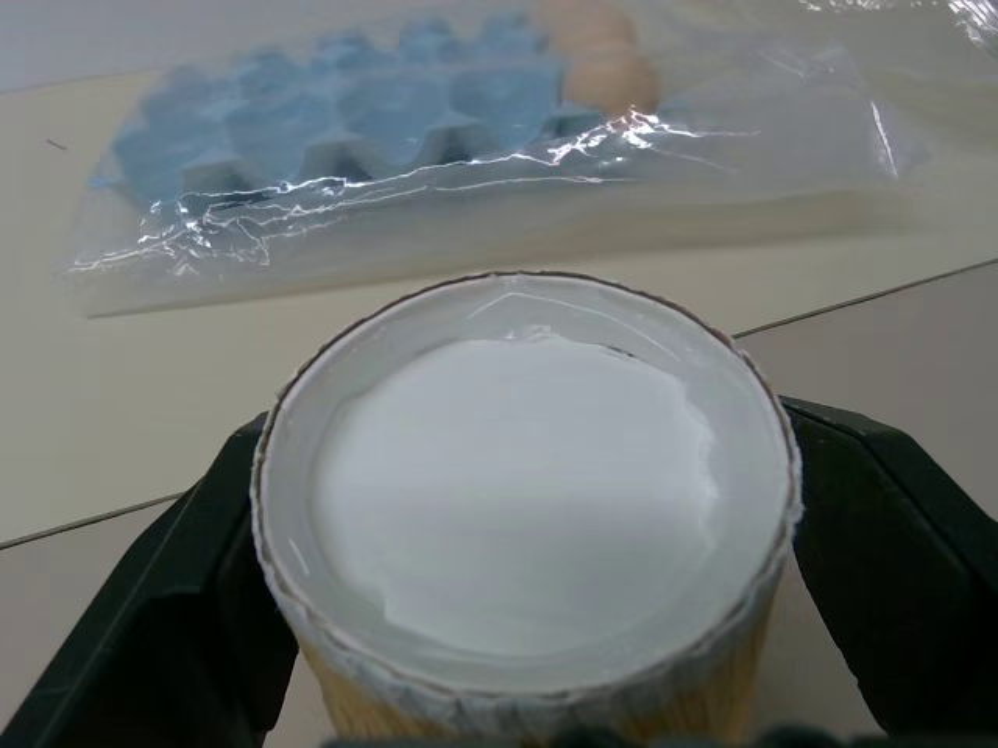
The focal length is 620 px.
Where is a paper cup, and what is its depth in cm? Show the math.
Location: (527, 479)
Endpoints: (253, 505), (799, 505)
Apparent size = 799 - 253 = 546 px
Actual size: about 5.5 cm
Depth = focal length * actual size / apparent size = 620 * 5.5 / 546 = 6.2 cm
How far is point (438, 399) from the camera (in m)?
0.072
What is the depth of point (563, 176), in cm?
21.8
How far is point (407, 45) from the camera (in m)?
0.290
